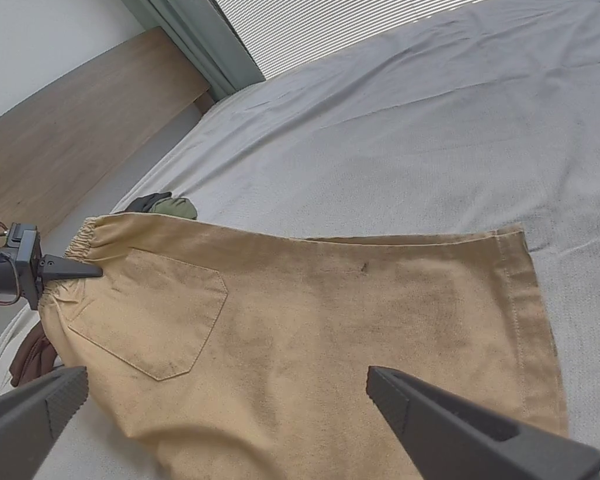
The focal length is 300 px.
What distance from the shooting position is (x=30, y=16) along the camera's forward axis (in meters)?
0.651

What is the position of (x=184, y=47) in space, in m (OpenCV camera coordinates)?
(-0.479, -0.867, 1.129)

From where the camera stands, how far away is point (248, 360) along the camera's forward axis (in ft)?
0.802

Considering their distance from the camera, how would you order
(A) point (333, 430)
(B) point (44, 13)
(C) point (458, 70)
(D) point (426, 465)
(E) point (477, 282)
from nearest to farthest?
(D) point (426, 465), (A) point (333, 430), (E) point (477, 282), (C) point (458, 70), (B) point (44, 13)

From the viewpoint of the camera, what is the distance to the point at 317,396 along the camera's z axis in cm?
20.6

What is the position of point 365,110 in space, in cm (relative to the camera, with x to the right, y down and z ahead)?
(12.2, -22.4, 51.4)

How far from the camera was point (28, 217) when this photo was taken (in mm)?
659

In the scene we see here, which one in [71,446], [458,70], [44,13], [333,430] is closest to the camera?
[333,430]

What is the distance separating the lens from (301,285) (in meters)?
0.281

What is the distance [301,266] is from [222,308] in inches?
3.46

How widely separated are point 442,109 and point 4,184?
107.5cm

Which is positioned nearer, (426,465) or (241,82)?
(426,465)

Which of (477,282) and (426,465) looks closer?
(426,465)

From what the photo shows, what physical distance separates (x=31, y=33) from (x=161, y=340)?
1248 millimetres

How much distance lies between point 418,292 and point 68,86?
1167 mm

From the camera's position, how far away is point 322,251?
0.286 meters

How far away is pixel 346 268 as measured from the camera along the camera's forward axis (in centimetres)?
27.4

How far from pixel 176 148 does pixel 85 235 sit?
0.794 meters

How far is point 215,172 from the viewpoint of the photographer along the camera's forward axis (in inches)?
25.16

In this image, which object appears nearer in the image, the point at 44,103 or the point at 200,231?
the point at 200,231

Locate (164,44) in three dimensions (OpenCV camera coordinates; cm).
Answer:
(-57.0, -88.4, 110.1)

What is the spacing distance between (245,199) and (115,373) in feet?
1.088

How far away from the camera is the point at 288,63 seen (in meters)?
1.200
